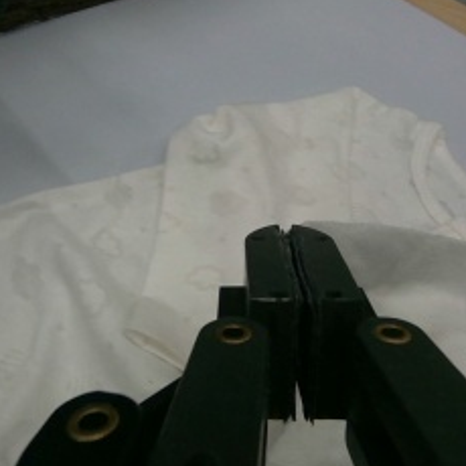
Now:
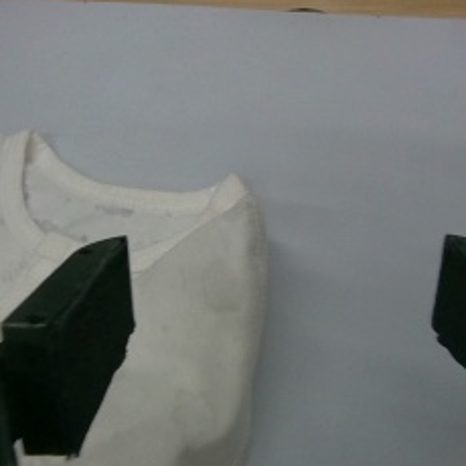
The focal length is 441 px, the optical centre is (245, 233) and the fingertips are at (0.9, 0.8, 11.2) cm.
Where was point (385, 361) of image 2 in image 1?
out of view
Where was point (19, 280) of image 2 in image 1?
[428, 238]
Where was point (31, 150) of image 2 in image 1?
[435, 141]
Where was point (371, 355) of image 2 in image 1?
out of view
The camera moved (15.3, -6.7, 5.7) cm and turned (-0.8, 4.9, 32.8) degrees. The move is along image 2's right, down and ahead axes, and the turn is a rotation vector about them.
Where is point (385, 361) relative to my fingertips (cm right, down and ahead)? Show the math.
Same point in image 1: out of view, so can't triangulate
Depth by eye ≈ 14.1 cm
Right of the camera = (x − centre x) × depth / focal length = (385 − 245) × 14.1 / 441 = 4.5 cm
Down from the camera = (y − centre y) × depth / focal length = (361 − 233) × 14.1 / 441 = 4.1 cm
From the fingertips = (right, down, depth) − fingertips = (4.5, 4.1, 14.1) − (0.9, 0.8, 11.2) = (3.6, 3.3, 2.9) cm
Would closing now pinch that exact spot? no
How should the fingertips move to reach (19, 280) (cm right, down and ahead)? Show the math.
Same point in image 1: (428, 238)
Lens distortion: small
Corrected for the turn = (428, 238) rotated by (0.8, -4.9, -32.8) degrees = (360, 145)
Disparity in x = 360 − 19 = 341 px
Pixels from centre = 360 − 245 = 115 px
Depth = (focal length × move right − pixels from centre × move ahead) / disparity = (441 × 15.3 − 115 × 5.7) / 341 = (6747.3 − 655.5) / 341 = 6091.8 / 341 = 17.9 cm
Right of the camera = (x − centre x) × depth / focal length = (19 − 245) × 17.9 / 441 = -9.2 cm
Down from the camera = (y − centre y) × depth / focal length = (280 − 233) × 17.9 / 441 = 1.9 cm
From the fingertips = (right, down, depth) − fingertips = (-9.2, 1.9, 17.9) − (0.9, 0.8, 11.2) = (-10.1, 1.1, 6.7) cm
Would closing now pinch that exact spot? no
